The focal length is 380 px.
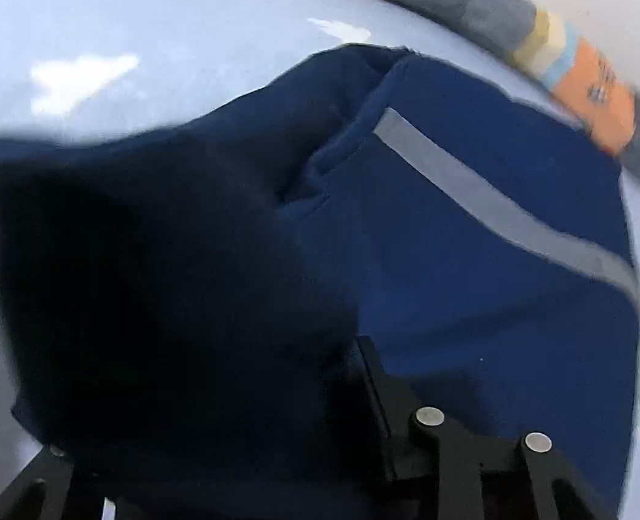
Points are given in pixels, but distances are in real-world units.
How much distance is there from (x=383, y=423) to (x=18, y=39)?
16.64 inches

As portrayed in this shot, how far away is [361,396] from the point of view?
0.087 m

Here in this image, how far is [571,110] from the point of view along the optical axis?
0.493 meters

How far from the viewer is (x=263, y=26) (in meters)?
0.342

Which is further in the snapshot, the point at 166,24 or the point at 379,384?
the point at 166,24

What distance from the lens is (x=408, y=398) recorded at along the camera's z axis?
0.081 metres

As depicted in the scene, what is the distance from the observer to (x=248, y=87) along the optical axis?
0.874 ft

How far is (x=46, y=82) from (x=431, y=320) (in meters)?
0.310

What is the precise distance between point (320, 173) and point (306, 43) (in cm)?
26.6

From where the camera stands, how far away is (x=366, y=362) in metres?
0.093

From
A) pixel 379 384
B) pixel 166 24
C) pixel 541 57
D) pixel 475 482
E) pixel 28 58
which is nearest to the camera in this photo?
pixel 475 482

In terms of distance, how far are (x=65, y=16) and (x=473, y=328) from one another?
17.95 inches

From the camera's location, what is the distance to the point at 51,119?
195 mm

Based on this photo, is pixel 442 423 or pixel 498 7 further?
pixel 498 7

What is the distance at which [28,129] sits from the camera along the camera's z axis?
185 mm

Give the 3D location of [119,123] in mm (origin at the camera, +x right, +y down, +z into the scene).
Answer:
(-131, -90, 211)

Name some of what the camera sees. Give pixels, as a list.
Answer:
- navy garment (467, 262)

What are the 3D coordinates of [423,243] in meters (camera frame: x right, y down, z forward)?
(0.044, -0.007, 0.155)
